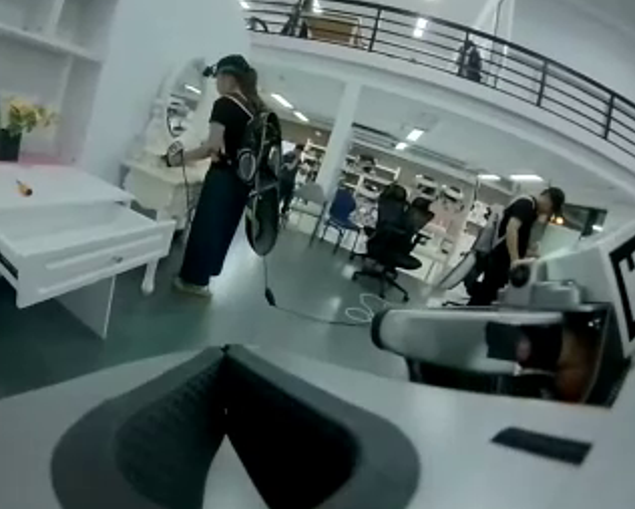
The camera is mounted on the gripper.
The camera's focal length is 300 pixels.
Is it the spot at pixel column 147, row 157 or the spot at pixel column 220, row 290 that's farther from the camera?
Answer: the spot at pixel column 220, row 290
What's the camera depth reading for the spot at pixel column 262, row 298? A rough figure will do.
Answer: around 233 centimeters
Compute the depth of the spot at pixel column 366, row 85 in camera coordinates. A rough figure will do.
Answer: around 404 centimeters
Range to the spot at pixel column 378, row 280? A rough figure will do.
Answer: around 384 centimeters
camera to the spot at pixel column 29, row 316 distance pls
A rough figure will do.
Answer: around 103 centimeters
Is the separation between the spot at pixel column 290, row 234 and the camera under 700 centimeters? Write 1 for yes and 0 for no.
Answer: 1
